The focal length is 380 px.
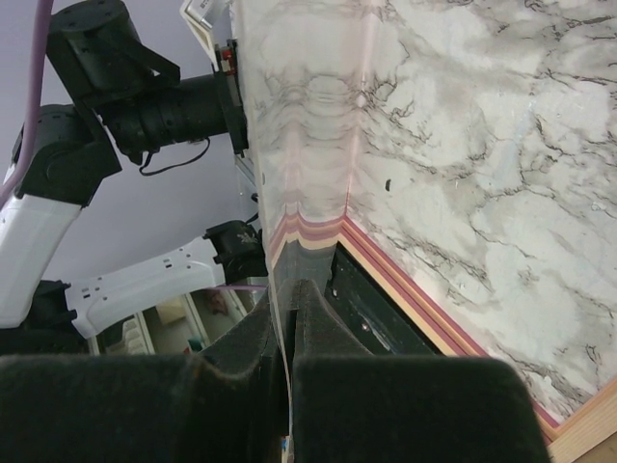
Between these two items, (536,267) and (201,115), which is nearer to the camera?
(536,267)

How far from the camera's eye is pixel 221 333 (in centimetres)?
271.9

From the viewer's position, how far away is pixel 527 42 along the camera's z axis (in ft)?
0.715

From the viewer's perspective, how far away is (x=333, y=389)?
0.104 feet

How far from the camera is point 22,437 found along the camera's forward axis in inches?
1.16

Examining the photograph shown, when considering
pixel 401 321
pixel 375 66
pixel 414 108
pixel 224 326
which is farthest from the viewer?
pixel 224 326

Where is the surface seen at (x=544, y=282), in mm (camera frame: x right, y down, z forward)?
(163, 34, 262)

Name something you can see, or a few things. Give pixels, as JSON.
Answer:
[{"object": "thin glossy clear sheet", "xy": [308, 117]}]

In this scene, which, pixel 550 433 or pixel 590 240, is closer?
pixel 590 240

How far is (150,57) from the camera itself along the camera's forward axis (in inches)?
12.30

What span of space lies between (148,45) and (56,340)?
1.511 ft

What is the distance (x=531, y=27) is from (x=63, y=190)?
1.273 ft

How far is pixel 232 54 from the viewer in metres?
0.329

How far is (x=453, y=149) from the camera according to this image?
29.3cm

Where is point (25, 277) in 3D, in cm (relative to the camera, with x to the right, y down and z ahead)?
(-28.8, 4.4, 37.8)

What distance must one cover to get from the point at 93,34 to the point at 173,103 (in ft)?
0.259

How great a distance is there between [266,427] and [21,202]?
38.1 cm

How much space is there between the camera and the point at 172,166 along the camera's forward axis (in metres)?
0.733
